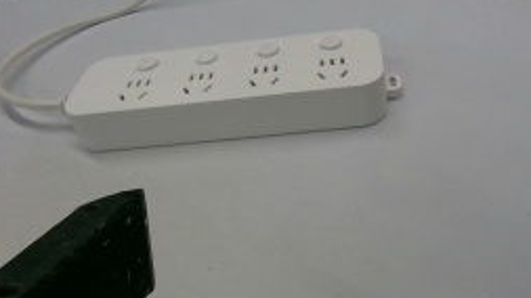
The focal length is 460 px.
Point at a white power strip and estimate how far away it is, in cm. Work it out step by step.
Position in the image: (227, 87)
Endpoints: (65, 107), (383, 75)
Apparent size = sqrt((383 - 65)^2 + (107 - 75)^2) = 320 px
Physical size ≈ 19.9 cm
Distance = focal length * physical size / apparent size = 460 * 19.9 / 320 = 28.6 cm
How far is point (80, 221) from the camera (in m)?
0.08
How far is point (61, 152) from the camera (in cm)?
30.4
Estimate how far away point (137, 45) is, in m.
0.40
